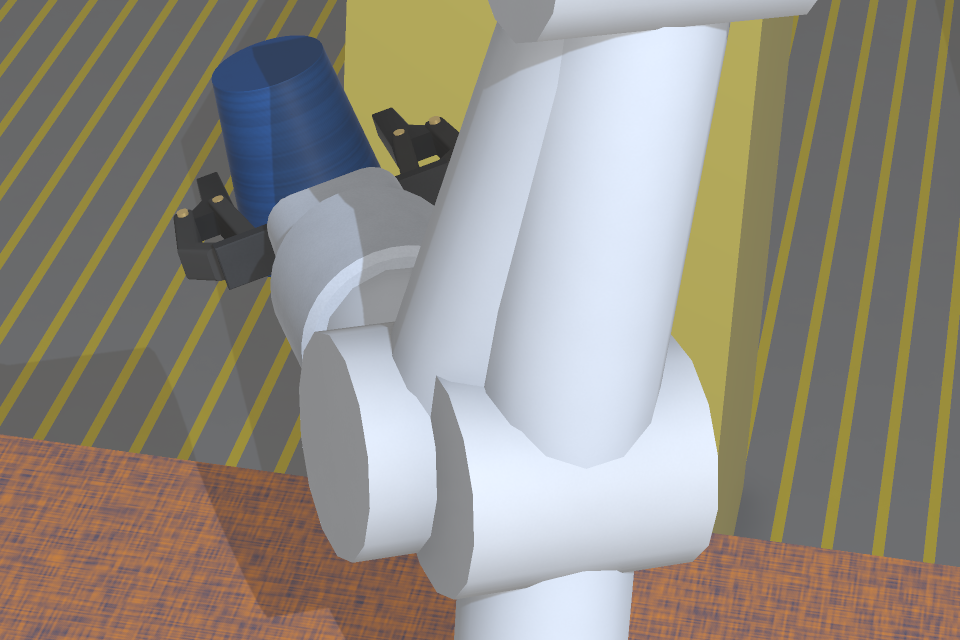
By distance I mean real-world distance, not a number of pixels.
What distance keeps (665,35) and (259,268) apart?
0.354m

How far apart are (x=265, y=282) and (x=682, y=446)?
5.889 ft

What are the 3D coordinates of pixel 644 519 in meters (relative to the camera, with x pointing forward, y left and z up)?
(1.056, -0.053, -0.065)

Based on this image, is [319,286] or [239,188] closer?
[319,286]

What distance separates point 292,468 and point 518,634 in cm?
149.4

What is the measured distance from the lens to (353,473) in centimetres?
107.4

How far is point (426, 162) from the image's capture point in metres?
2.063

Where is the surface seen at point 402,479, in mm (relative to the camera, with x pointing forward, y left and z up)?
(1062, 25, -52)

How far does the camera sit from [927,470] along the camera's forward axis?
2.614m

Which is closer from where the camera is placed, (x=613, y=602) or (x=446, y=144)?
(x=613, y=602)

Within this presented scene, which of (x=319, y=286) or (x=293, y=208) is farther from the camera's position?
(x=293, y=208)

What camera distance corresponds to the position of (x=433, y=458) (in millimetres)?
1064

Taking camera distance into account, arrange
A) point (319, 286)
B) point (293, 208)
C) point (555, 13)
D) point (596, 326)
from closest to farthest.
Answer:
point (555, 13)
point (596, 326)
point (319, 286)
point (293, 208)

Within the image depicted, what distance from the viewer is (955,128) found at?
317.7 centimetres

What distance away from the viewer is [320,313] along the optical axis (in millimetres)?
1154

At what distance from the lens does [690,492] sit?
1.059 meters

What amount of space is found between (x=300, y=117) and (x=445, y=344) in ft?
0.908

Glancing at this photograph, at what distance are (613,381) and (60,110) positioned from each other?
214.3 centimetres

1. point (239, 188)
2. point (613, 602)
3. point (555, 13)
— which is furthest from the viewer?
point (239, 188)

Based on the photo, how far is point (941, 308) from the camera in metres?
2.854

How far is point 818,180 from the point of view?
3.062 metres

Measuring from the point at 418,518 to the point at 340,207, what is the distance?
162 mm

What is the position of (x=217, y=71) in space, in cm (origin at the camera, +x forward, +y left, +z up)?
(131.9, 10.6, 10.0)
